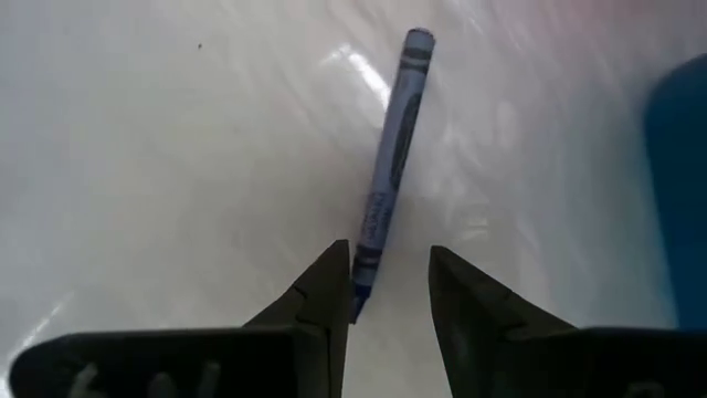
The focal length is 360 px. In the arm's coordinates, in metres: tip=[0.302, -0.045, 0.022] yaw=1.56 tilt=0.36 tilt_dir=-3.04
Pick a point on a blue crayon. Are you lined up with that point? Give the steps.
Blue crayon: pixel (389, 166)
Where the gripper would land: (391, 261)
Error right in the picture ≈ 0.000 m
Error up in the picture ≈ 0.028 m
Picture right, in the arm's axes = (cos(yaw), sin(yaw)) = (cos(1.56), sin(1.56)) = (0.011, 1.000)
Picture up, in the arm's axes = (-sin(yaw), cos(yaw)) = (-1.000, 0.011)
Move = error right × picture right + error up × picture up = 0.000 × (0.011, 1.000) + 0.028 × (-1.000, 0.011) = (-0.028, 0.000) m
Goal = tip + move = (0.302, -0.045) + (-0.028, 0.000) = (0.274, -0.045) m
Distance to move = √((-0.028)² + 0.000²) = 0.028 m
Lined up (within 0.02 m)? 0.028 ≥ 0.02, so no
